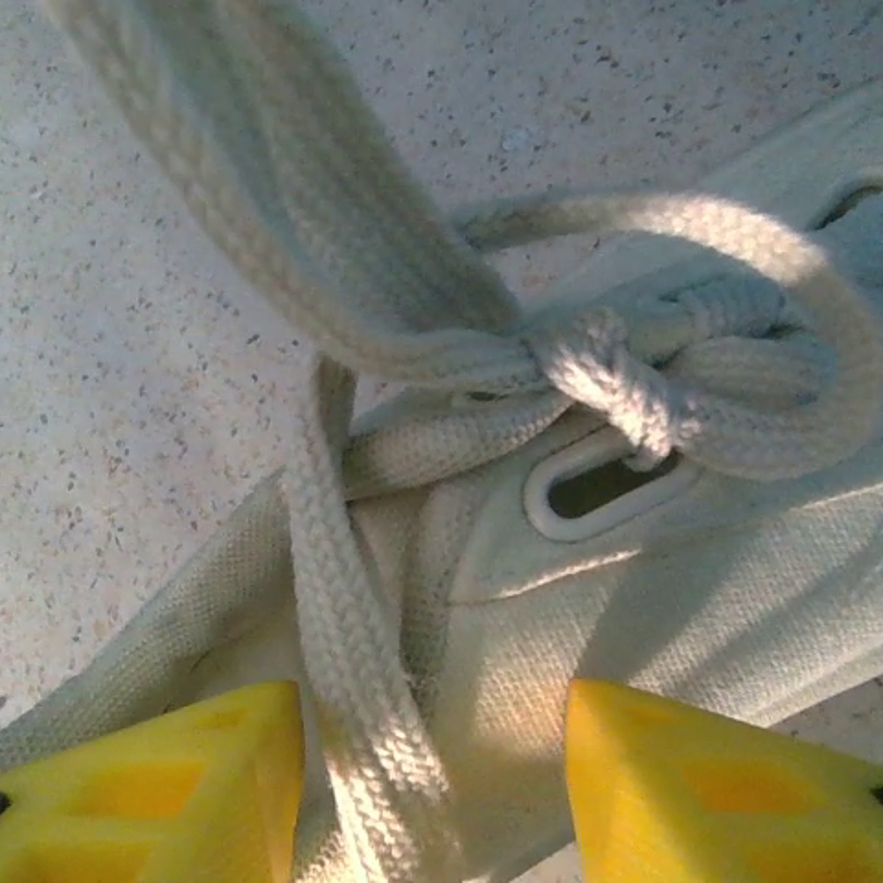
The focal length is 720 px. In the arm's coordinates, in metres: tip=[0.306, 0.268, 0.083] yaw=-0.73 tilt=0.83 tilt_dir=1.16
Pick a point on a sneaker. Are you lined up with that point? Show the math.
Sneaker: at (753, 589)
Going straight down, the gripper lands at: (432, 716)
Offset right in the picture ~ 0.041 m
Offset up in the picture ~ 0.016 m
Picture right, in the arm's axes = (cos(yaw), sin(yaw)) = (cos(-0.73), sin(-0.73)) = (0.745, -0.667)
Picture up, in the arm's axes = (-sin(yaw), cos(yaw)) = (0.667, 0.745)
Move = offset right * picture right + offset up * picture up = 0.041 * (0.745, -0.667) + 0.016 * (0.667, 0.745) = (0.041, -0.015) m
Goal = tip + move = (0.306, 0.268) + (0.041, -0.015) = (0.347, 0.253) m
Length of the move = sqrt(0.041**2 + (-0.015)**2) = 0.044 m
Lined up (within 0.02 m)? 0.044 >= 0.02, so no
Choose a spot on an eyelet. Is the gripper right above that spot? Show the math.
Eyelet: at (613, 488)
Going straight down, the gripper lands at: (432, 716)
Offset right in the picture ~ 0.025 m
Offset up in the picture ~ 0.029 m
Picture right, in the arm's axes = (cos(yaw), sin(yaw)) = (cos(-0.73), sin(-0.73)) = (0.745, -0.667)
Picture up, in the arm's axes = (-sin(yaw), cos(yaw)) = (0.667, 0.745)
Move = offset right * picture right + offset up * picture up = 0.025 * (0.745, -0.667) + 0.029 * (0.667, 0.745) = (0.038, 0.005) m
Goal = tip + move = (0.306, 0.268) + (0.038, 0.005) = (0.344, 0.273) m
Length of the move = sqrt(0.038**2 + 0.005**2) = 0.038 m
Lined up (within 0.02 m)? 0.038 >= 0.02, so no
